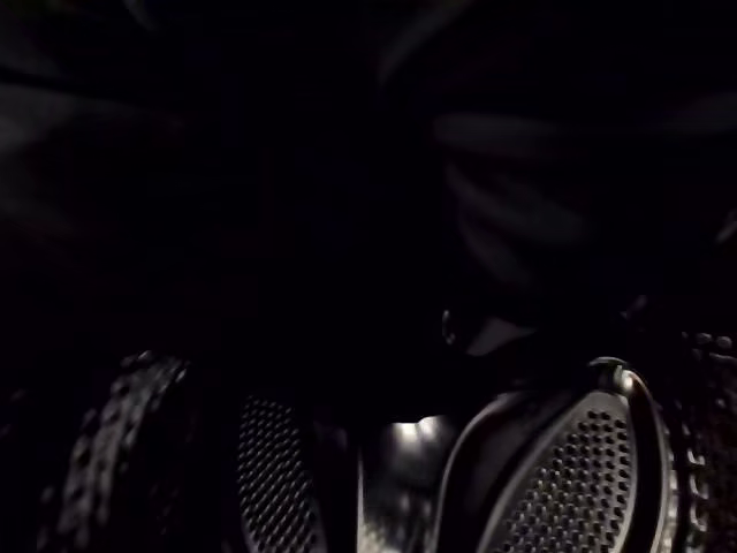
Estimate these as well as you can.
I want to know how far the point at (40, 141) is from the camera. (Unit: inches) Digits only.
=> 3.1
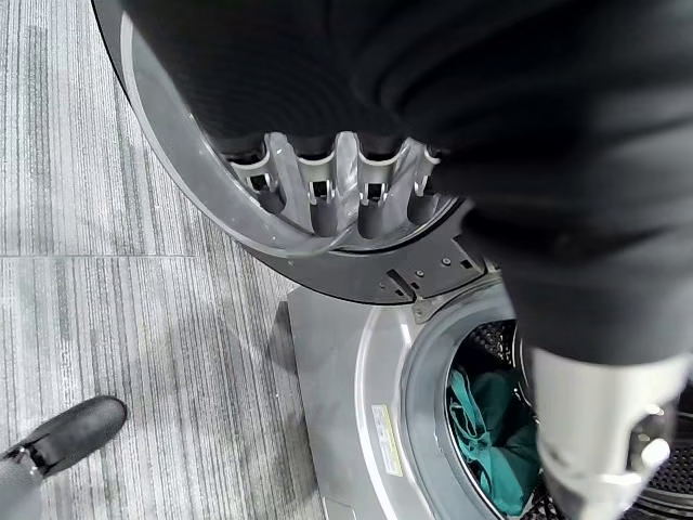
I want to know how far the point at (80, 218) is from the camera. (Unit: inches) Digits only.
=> 21.9
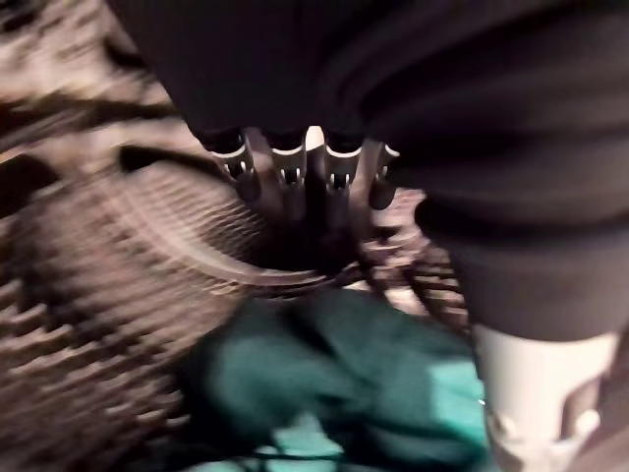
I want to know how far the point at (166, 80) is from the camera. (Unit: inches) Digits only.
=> 3.0
